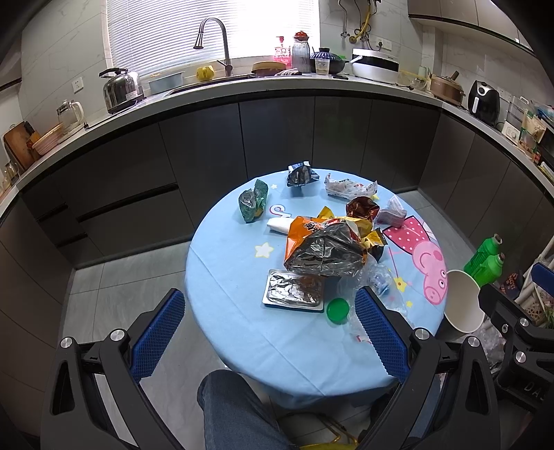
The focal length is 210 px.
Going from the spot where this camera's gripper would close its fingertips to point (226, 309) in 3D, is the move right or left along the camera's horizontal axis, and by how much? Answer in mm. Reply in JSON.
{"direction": "left", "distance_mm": 73}

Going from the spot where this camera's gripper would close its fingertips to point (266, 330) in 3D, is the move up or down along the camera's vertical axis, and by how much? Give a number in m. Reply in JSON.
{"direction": "down", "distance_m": 0.114}

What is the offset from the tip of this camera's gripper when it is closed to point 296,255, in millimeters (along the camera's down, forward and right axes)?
(-4, 158, 34)

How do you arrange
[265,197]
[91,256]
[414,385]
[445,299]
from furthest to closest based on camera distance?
[91,256], [265,197], [445,299], [414,385]

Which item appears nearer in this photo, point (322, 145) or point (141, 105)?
point (141, 105)

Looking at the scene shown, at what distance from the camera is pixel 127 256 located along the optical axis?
44.32 inches

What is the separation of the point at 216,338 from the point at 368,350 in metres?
0.23

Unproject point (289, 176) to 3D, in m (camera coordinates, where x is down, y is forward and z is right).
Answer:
(-0.135, 0.493, 0.041)

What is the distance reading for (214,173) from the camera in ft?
3.08

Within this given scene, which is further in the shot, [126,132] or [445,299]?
[126,132]

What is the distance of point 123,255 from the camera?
1107 millimetres

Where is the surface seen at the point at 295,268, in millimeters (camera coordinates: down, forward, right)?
(50, 294, 32)

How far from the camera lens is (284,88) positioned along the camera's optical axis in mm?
737

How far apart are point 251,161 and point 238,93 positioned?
1.086 feet

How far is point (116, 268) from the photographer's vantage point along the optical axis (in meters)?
1.07

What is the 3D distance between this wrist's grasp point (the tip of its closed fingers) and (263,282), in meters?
0.24

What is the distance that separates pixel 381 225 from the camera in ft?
1.45

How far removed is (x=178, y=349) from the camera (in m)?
0.77

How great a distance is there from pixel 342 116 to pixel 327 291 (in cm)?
89.9

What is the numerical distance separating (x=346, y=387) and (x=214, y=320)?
0.23m

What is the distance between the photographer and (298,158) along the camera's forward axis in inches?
39.63

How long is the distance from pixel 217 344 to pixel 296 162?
0.93 meters

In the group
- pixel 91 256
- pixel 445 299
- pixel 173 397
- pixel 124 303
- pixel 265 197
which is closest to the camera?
pixel 445 299

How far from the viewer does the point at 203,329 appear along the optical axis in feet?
1.00

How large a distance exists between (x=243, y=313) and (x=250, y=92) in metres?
0.80

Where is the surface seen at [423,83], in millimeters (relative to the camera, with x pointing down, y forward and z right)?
(-1289, 1127, 1304)

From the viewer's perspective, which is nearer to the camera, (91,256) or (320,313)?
(320,313)
